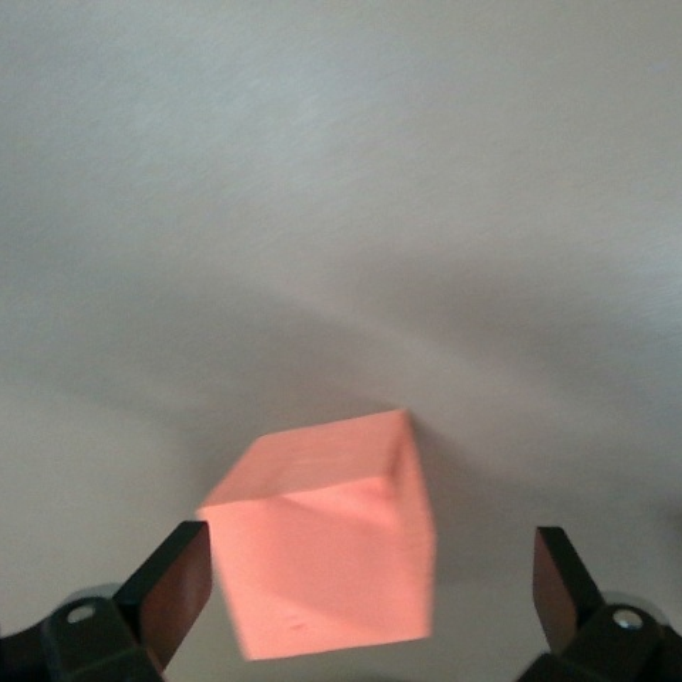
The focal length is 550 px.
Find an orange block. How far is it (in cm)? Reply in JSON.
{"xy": [320, 519], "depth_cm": 17.1}
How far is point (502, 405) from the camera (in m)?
0.221
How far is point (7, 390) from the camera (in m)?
0.229
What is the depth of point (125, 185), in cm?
20.7
